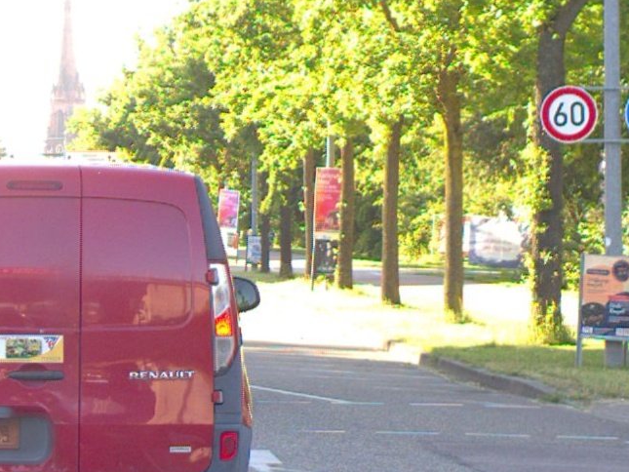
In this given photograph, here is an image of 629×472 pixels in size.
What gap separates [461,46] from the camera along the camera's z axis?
4739cm

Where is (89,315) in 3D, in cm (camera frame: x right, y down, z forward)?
(-91, 32, 1343)

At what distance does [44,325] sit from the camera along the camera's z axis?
1341 cm

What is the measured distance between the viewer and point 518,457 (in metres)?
23.2

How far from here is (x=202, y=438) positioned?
532 inches

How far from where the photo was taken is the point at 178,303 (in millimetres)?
13512

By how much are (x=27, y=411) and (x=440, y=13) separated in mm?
30544

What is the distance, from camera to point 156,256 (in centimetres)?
1352

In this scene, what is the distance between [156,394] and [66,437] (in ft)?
1.54

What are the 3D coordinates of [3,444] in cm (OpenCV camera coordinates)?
(-125, 83, 1342)

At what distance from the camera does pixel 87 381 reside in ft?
43.8

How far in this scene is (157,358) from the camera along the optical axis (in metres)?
13.5

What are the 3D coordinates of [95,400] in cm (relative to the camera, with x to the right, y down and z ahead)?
(-88, 66, 1343)

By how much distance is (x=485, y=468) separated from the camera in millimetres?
21879
